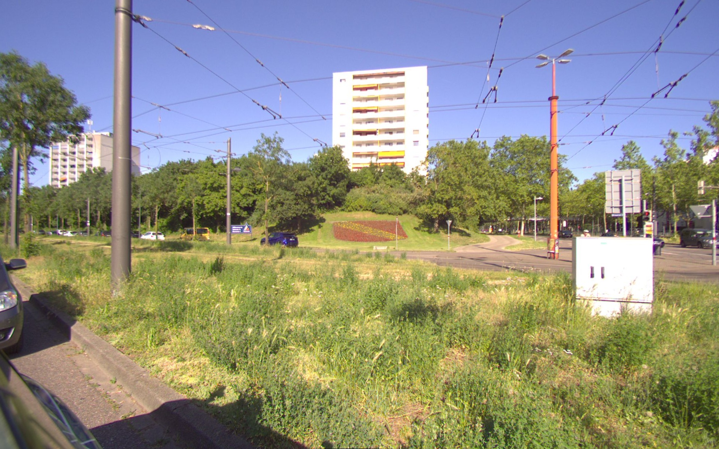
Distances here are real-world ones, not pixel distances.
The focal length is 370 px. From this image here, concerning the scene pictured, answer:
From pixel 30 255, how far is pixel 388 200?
140 feet

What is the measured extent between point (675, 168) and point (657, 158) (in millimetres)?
10651

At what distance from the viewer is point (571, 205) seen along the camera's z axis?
257 ft

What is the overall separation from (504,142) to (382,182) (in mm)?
29758

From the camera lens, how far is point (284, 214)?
42.8m

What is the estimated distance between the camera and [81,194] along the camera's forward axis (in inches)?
2078

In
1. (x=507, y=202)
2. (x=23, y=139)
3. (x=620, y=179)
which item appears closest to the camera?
(x=23, y=139)

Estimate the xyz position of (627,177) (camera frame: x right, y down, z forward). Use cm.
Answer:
(2126, -348, 2908)

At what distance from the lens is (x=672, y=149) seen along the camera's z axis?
44689 millimetres

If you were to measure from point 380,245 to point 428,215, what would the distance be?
1421 centimetres

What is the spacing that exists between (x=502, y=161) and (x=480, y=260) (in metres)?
55.2

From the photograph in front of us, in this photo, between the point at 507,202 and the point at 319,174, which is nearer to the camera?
the point at 319,174

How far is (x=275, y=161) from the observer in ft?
80.8

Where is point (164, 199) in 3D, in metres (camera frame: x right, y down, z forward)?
(-18.96, -2.29, 37.36)

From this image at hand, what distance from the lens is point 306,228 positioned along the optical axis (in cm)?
4955

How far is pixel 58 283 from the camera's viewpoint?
7850 mm

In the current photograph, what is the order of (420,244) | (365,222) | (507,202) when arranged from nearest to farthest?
(420,244)
(365,222)
(507,202)

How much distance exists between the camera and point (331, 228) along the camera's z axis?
48936 millimetres

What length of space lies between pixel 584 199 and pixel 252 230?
222ft

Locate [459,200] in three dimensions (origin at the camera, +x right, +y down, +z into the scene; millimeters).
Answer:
(13075, -2713, 46421)

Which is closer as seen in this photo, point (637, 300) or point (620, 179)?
point (637, 300)

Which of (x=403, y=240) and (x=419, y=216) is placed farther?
(x=419, y=216)

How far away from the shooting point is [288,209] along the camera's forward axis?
4314 cm
